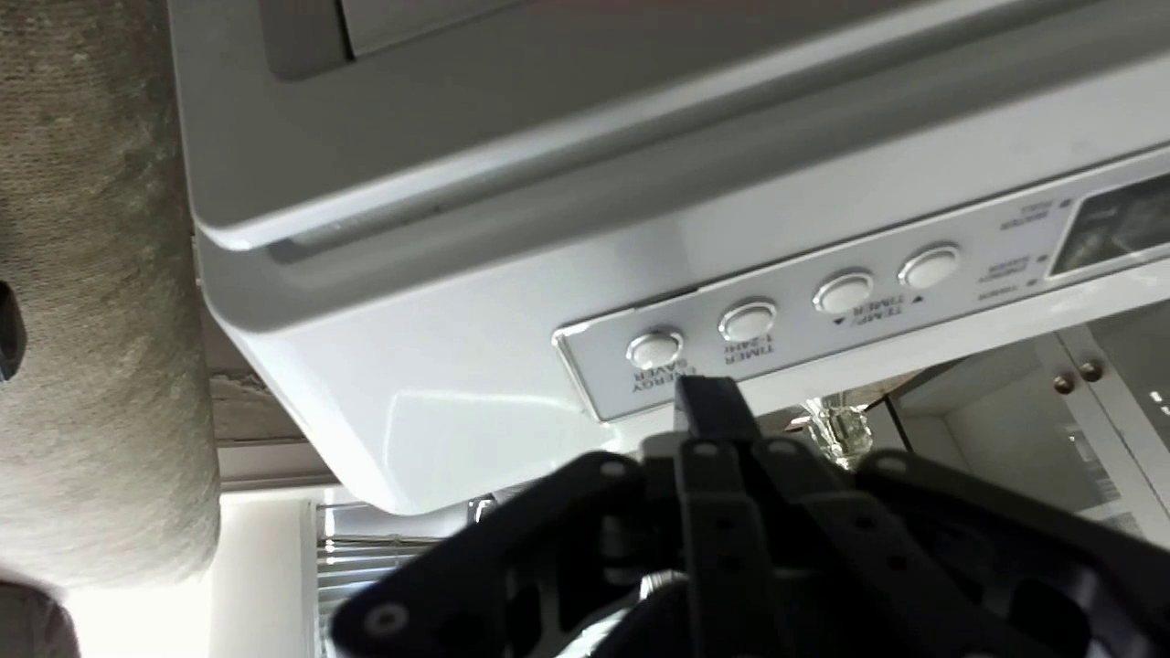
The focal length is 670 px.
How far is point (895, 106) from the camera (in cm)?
14.3
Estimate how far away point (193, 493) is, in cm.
63.6
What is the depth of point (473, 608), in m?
0.089
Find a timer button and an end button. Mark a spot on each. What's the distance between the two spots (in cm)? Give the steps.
Timer button: at (748, 322), depth ≈ 17.5 cm
End button: at (654, 350), depth ≈ 17.9 cm
Offset in the image plane ≈ 2.5 cm
Depth offset = 17.9 - 17.5 = 0.4 cm
Straight-line distance = sqrt(offset in the image plane^2 + depth offset^2) = sqrt(2.5^2 + 0.4^2) = 2.5 cm
